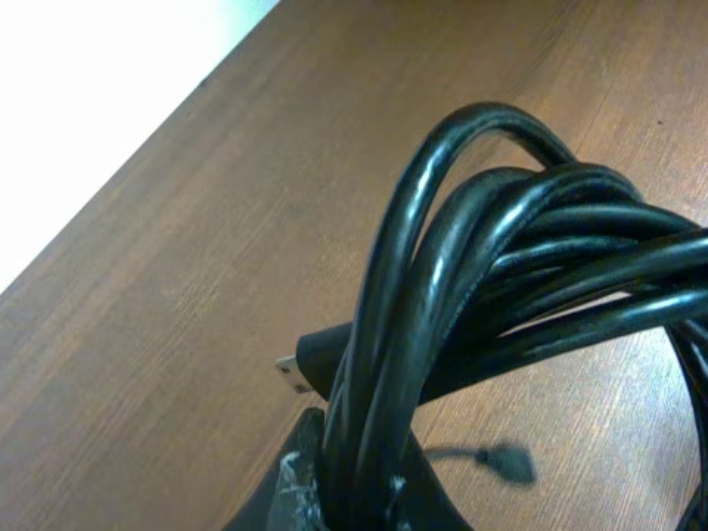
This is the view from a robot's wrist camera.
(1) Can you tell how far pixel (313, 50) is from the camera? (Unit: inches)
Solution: 25.7 inches.
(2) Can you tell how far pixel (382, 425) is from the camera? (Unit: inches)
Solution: 2.7 inches.
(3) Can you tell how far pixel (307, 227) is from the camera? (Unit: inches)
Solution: 19.4 inches.
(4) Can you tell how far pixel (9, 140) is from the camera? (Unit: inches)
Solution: 19.7 inches.
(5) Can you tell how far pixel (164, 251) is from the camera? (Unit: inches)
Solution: 20.5 inches.
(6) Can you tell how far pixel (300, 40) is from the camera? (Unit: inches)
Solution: 26.5 inches.
